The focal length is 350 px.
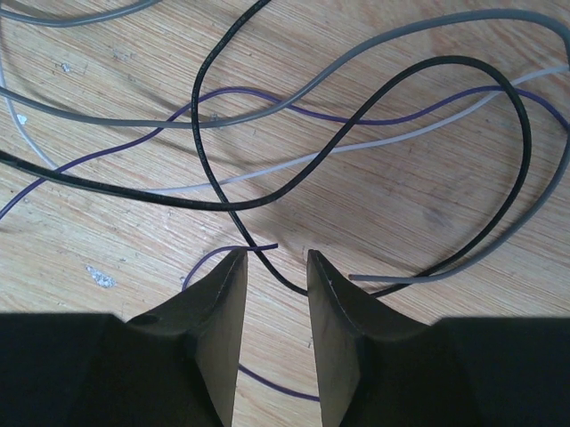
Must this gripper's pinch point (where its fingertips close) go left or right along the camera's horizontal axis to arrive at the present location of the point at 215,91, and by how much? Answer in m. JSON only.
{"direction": "left", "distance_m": 0.024}

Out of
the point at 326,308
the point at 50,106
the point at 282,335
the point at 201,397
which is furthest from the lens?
the point at 282,335

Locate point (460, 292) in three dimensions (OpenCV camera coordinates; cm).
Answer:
(8.1, 3.6, 16.4)

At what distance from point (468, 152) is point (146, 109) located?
136 mm

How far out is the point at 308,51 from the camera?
0.134m

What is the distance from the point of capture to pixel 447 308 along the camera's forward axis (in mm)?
167

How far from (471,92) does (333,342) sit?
0.105 meters

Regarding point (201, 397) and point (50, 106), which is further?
point (50, 106)

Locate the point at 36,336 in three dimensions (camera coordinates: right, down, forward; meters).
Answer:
(-0.023, 0.011, 0.032)

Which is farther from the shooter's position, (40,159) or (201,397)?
(40,159)

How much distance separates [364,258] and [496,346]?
0.434 ft

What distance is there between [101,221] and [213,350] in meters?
0.122

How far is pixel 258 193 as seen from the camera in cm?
15.7

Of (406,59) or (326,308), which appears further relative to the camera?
(406,59)

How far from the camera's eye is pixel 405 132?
14.1cm

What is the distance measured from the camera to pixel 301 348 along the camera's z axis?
18.7 cm

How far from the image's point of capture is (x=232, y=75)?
0.461ft

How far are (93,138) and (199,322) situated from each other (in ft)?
0.404

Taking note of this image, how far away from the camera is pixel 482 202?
14.7 centimetres

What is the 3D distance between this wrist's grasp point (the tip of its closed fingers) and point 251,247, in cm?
2.1

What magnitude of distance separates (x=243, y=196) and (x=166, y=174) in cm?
3.7

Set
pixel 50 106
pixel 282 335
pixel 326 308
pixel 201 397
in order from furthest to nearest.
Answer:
pixel 282 335 > pixel 50 106 > pixel 326 308 > pixel 201 397

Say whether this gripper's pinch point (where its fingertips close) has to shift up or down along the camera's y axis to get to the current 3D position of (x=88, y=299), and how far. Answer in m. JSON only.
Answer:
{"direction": "down", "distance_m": 0.028}

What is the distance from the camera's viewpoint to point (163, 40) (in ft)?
0.455

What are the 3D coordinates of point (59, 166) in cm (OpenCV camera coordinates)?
(-10.8, -2.3, 16.4)

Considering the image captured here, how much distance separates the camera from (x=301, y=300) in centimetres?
17.6

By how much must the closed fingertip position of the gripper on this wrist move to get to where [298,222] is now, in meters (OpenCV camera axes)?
(0.011, -0.015, 0.012)
